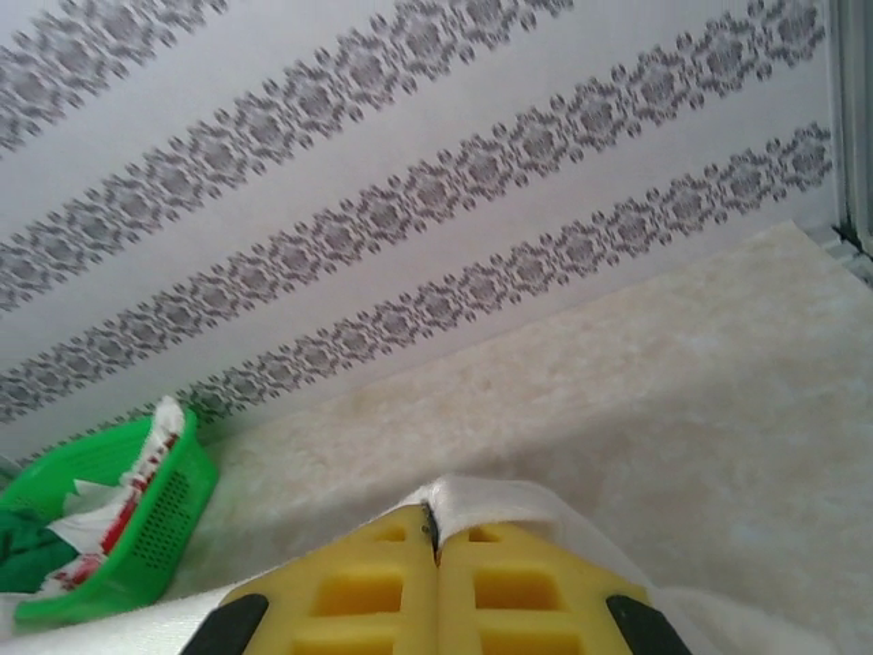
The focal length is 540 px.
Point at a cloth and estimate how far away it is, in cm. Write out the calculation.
Pixel: (34, 551)
Edges: (38, 517), (38, 588)
Apparent size = 588 - 517 = 71 px
Real size ≈ 7.6 cm
Depth = focal length · real size / apparent size = 540 · 7.6 / 71 = 57.8 cm
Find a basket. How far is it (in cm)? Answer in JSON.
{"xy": [138, 569], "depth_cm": 57.4}
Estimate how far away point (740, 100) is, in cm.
50.3
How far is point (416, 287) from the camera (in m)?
0.637
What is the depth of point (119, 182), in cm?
56.6
